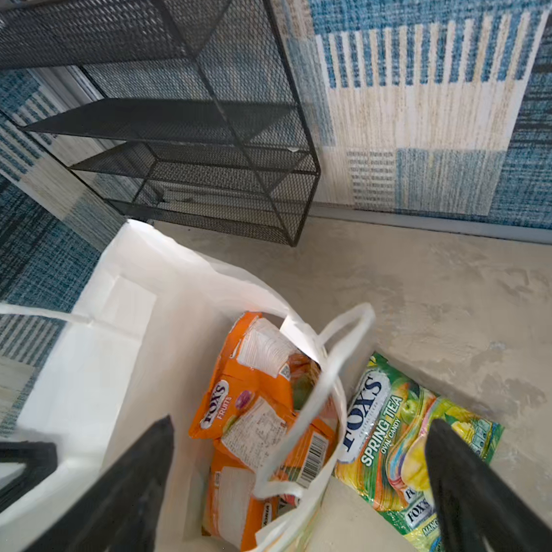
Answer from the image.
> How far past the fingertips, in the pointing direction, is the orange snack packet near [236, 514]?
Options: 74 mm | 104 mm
104 mm
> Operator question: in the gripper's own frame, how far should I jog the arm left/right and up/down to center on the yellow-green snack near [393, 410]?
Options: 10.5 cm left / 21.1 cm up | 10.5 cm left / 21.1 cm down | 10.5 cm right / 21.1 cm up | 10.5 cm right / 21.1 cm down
10.5 cm right / 21.1 cm down
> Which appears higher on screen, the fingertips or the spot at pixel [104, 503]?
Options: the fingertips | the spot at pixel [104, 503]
the fingertips
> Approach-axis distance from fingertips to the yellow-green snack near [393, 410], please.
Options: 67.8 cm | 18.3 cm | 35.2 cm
18.3 cm
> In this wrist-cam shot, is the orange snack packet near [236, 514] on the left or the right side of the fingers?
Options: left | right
left
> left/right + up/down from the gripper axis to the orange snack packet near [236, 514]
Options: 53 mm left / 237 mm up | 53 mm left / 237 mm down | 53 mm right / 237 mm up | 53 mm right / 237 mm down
53 mm left / 237 mm down
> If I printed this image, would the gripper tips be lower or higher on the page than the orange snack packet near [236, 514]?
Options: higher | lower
higher
